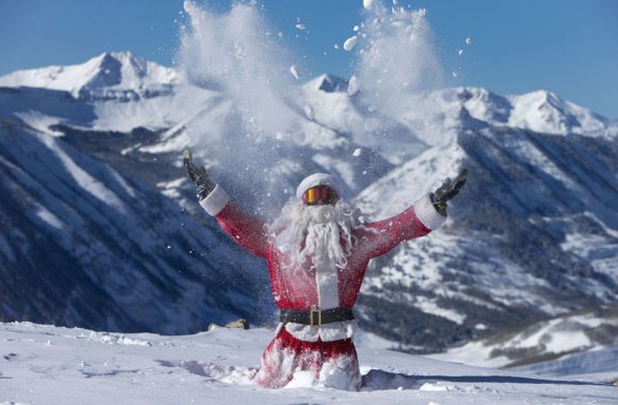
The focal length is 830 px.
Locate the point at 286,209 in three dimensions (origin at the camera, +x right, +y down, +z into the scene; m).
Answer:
(-0.24, 0.07, 8.79)

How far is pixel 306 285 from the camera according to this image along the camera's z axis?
27.5 feet

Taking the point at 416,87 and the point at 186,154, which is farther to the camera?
the point at 416,87

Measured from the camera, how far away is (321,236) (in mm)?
8397

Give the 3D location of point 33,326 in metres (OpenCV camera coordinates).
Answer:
(-3.62, 1.63, 10.96)

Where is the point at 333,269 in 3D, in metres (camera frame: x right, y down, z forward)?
(0.25, 0.67, 8.37)

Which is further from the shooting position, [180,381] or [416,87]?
[416,87]

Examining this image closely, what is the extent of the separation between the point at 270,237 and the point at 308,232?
16.9 inches

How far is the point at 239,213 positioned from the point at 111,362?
6.47 ft

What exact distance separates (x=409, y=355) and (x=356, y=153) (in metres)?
3.04

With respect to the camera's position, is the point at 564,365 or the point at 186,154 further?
the point at 564,365

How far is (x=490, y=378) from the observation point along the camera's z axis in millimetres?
9362

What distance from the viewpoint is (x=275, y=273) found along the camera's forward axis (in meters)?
8.58

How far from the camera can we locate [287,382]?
8.08 m

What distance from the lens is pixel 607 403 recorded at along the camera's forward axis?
6.80 m

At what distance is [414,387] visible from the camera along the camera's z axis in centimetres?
842

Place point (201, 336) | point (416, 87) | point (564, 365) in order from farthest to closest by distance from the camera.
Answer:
point (564, 365) > point (416, 87) > point (201, 336)

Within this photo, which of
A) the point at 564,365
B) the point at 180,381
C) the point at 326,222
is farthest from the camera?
the point at 564,365

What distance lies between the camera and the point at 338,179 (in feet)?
30.2

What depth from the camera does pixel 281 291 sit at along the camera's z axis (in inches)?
336

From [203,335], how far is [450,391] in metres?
5.49

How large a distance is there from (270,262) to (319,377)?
4.59 ft

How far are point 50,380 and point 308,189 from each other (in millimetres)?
3439
